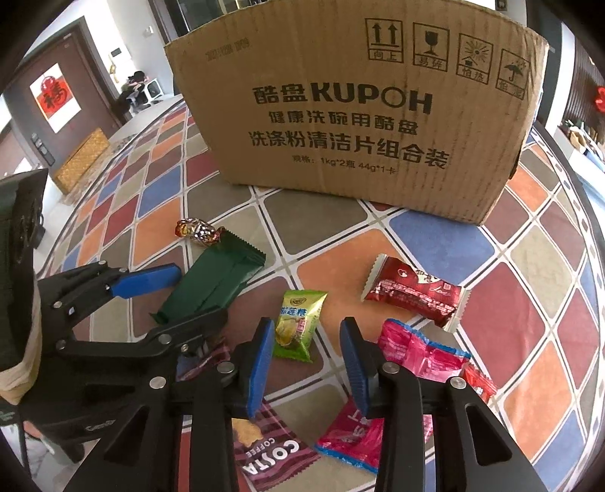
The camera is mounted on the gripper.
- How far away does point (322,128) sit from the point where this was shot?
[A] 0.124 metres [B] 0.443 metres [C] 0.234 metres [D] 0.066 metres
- [A]
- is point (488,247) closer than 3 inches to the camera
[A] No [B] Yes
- [A]
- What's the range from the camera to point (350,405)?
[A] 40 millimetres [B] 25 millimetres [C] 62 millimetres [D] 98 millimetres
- [D]
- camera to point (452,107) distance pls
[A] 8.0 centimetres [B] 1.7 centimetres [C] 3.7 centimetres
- [A]
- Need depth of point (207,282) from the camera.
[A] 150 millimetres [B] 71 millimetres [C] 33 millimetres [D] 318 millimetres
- [A]
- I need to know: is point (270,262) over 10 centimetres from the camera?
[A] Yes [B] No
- [A]
